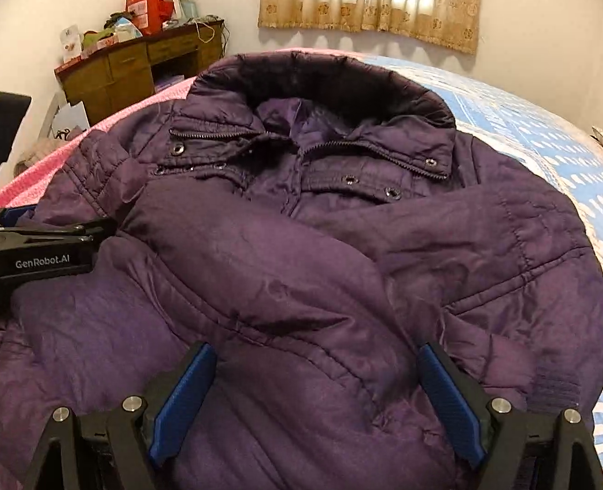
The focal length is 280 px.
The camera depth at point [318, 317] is 10.7 centimetres.
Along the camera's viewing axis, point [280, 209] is 18.2 centimetres out.
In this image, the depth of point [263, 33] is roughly 160.1 centimetres.
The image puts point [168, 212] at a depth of 15.3 centimetres.
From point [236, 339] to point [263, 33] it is 215.0 centimetres.
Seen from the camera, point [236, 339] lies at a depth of 11.4 centimetres.
